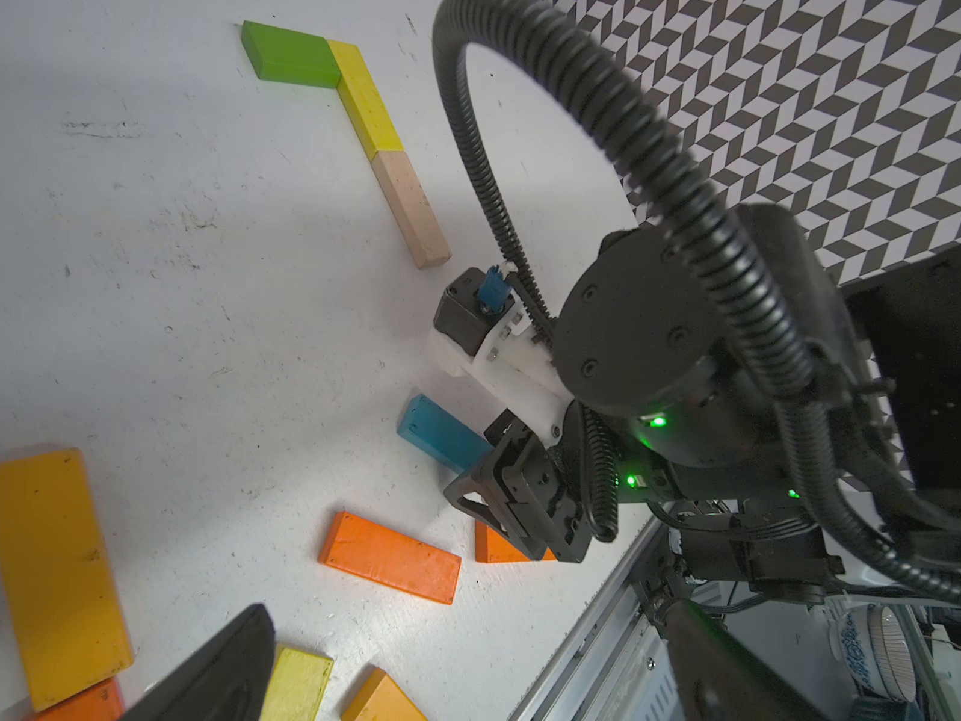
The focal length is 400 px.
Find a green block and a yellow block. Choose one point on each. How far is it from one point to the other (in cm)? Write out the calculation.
Green block: at (288, 55), depth ≈ 29.2 cm
Yellow block: at (40, 506), depth ≈ 16.4 cm
Gap in the image plane ≈ 27.4 cm
Depth gap = 29.2 − 16.4 = 12.8 cm
Total distance = √(gap in the image plane² + depth gap²) = √(27.4² + 12.8²) = 30.2 cm
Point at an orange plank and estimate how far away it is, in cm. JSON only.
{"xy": [364, 549], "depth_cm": 23.8}
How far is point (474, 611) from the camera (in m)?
0.285
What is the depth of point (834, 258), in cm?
51.4
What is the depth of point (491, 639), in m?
0.288
